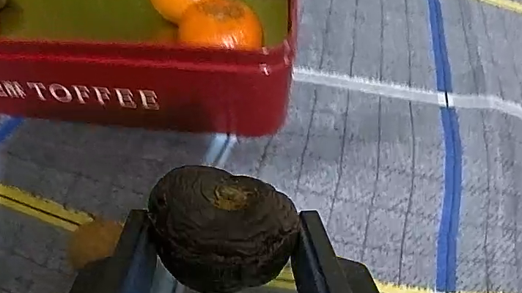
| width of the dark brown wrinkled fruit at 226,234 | 0.036 metres |
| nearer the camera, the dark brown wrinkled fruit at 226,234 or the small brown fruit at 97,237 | The dark brown wrinkled fruit |
